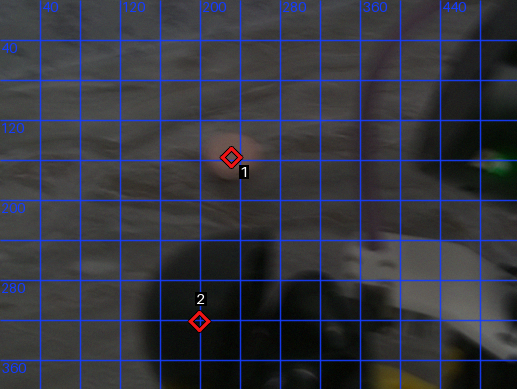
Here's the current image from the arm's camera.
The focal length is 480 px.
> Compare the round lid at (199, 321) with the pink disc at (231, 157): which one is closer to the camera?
the round lid
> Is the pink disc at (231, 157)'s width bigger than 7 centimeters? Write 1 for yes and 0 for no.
0
